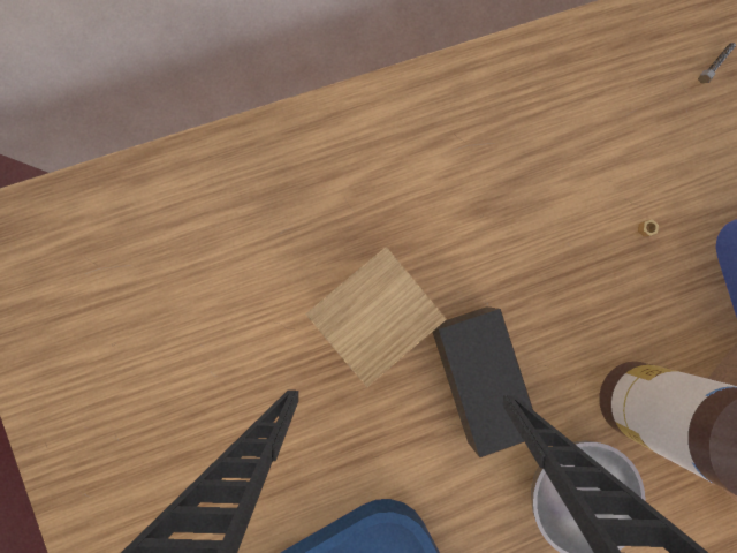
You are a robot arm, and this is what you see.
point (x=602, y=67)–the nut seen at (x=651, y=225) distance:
0.146 meters
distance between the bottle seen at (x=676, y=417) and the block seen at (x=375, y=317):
0.214 meters
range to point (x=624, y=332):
0.321 meters
